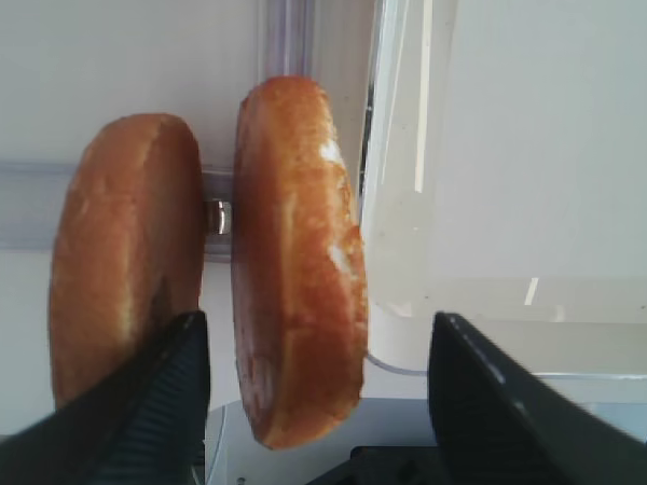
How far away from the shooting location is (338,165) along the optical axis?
0.113 m

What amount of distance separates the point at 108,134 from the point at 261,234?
4.3 centimetres

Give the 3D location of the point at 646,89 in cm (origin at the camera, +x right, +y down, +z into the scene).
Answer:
(11.4, -5.4, 18.7)

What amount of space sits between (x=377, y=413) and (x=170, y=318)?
0.411 metres

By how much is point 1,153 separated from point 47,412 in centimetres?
11.7

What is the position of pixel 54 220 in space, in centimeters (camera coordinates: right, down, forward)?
(-10.0, -0.8, 19.6)

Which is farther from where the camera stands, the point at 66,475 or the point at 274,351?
the point at 274,351

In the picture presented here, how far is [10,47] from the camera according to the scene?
0.557ft

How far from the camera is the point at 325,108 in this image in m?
0.120

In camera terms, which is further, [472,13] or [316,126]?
[472,13]

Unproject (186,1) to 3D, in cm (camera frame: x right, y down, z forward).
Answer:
(-4.4, -7.8, 16.6)

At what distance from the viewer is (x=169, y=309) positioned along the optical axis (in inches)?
5.27

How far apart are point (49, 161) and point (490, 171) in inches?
6.31

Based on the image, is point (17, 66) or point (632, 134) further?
point (632, 134)

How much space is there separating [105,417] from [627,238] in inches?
8.11

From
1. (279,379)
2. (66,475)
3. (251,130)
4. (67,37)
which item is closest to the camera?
(66,475)

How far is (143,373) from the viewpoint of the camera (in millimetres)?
89

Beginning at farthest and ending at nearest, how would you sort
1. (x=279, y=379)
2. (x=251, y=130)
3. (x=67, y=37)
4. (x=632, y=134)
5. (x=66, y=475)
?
(x=632, y=134), (x=67, y=37), (x=251, y=130), (x=279, y=379), (x=66, y=475)

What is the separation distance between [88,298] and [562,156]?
16.9 centimetres

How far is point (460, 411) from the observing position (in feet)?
0.335

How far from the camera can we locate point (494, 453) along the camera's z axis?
0.285 feet

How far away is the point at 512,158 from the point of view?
0.196 meters

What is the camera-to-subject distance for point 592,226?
211 millimetres
